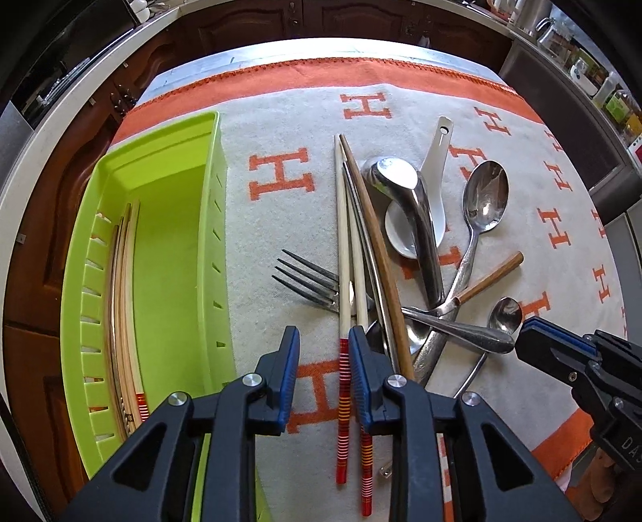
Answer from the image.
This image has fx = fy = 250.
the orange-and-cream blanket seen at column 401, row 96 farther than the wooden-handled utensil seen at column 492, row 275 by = 6.6 cm
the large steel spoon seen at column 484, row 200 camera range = 14.8 cm
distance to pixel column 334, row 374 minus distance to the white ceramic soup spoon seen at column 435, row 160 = -2.3 cm
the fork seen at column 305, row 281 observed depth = 14.4 cm
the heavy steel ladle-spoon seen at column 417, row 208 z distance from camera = 13.4 cm
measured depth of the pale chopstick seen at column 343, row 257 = 14.5 cm
